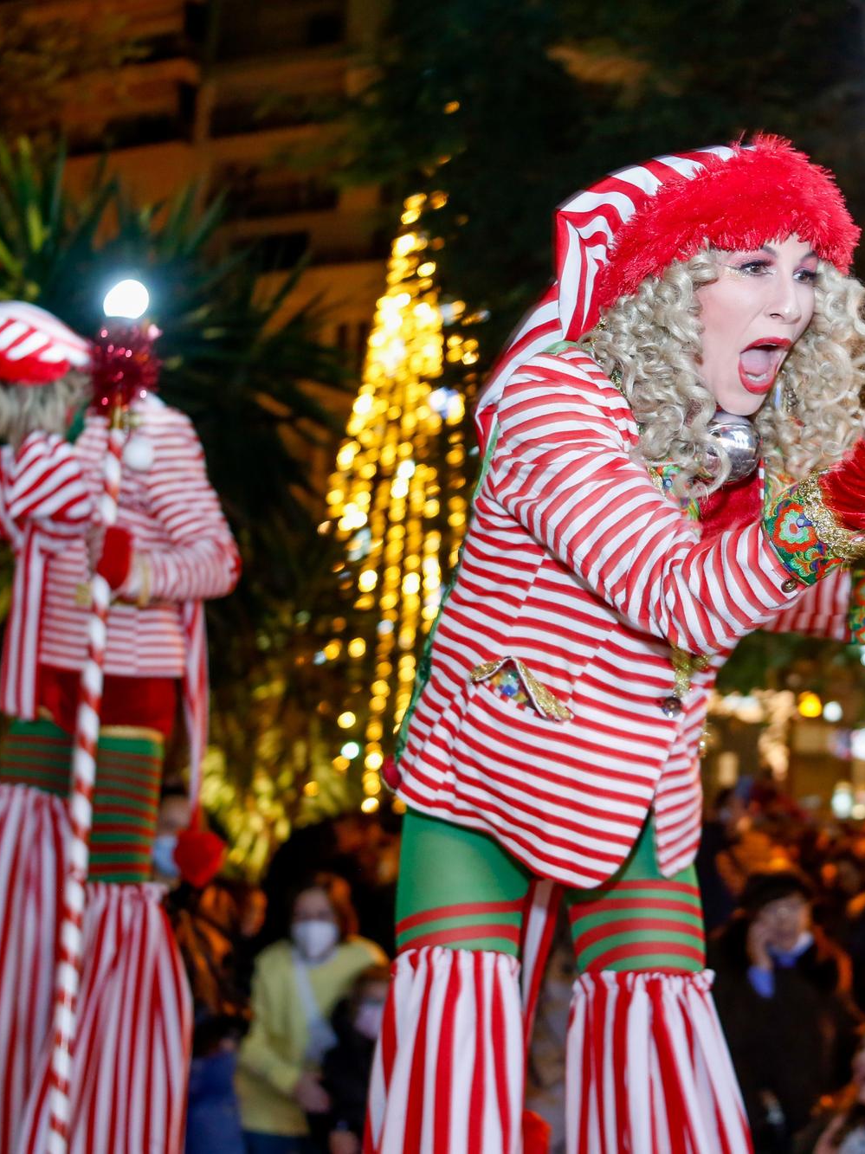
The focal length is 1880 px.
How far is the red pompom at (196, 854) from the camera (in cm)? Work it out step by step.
Edge pixels: (199, 829), (199, 888)
Physical span ≈ 18.8 cm
Span in the image = 888 - 829 = 59 px
Depth = focal length * physical span / span in the image = 1880 * 18.8 / 59 = 599.1 cm
